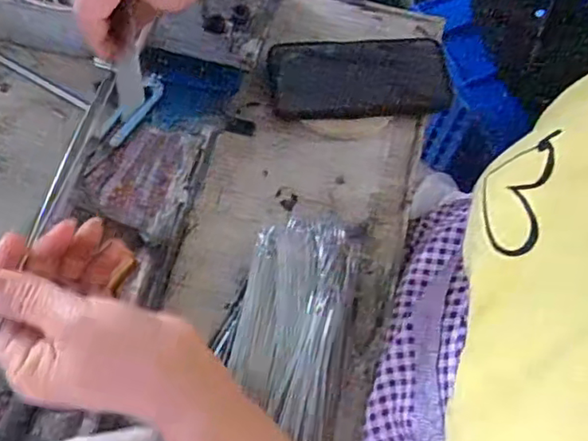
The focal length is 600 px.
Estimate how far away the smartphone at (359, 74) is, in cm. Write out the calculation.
Opposite edges: (268, 82), (449, 76)
Real size parallel to the image plane ≈ 17.5 cm
Size in pixels = sqrt((449 - 268)^2 + (82 - 76)^2) = 181 px
Depth = focal length * real size / size in pixels = 600 * 17.5 / 181 = 58.0 cm
